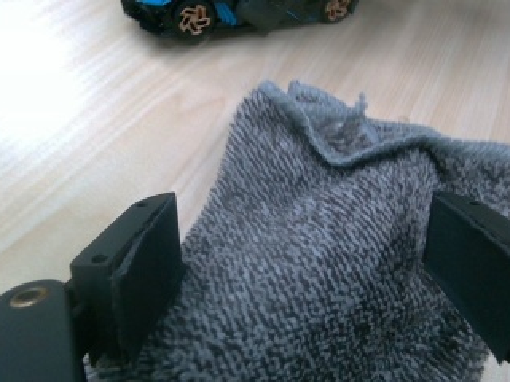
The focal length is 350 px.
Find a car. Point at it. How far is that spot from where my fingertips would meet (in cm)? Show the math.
Where the fingertips would meet: at (298, 214), depth ≈ 11.4 cm
Car: at (185, 19), depth ≈ 18.8 cm
Forward = object depth - fingertip depth = 18.8 - 11.4 = 7.4 cm
Right of the fingertips ≈ -5.5 cm
Down from the fingertips ≈ -10.1 cm
Straight-line distance = sqrt(forward^2 + right^2 + down^2) = sqrt(7.4^2 + (-5.5)^2 + (-10.1)^2) = 13.7 cm
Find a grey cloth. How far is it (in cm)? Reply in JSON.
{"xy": [313, 304], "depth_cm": 8.7}
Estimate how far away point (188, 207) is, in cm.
14.5
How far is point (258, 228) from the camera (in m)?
0.106
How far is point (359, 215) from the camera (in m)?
0.099
